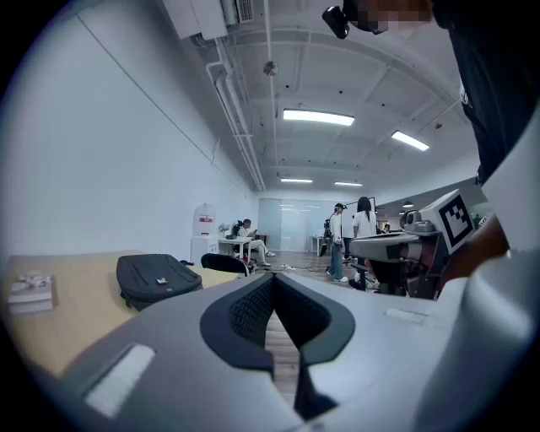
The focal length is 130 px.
am i right that point (253,272) is further from camera than point (322,111)
(Y/N)
Y
From the camera, how far is point (375,248)? Round it. Say it as you would aloud.
thirteen centimetres
Point (291,135) or point (234,120): which one is farther away from the camera?
point (291,135)
the depth at point (216,115)? Round it. Say it as you would aloud.
one hundred eighty-one centimetres
What distance is there between point (253,272) and point (274,269)? Round it. Say it as you would aloud.
fifty-seven centimetres
how far away is point (322,111) from point (375,248)
Round it. Say it as you would aloud.
two hundred eleven centimetres
How far does point (274,269) lie from the point of view of this shot? Round it. Say it as you would aloud.
two hundred seventy-four centimetres
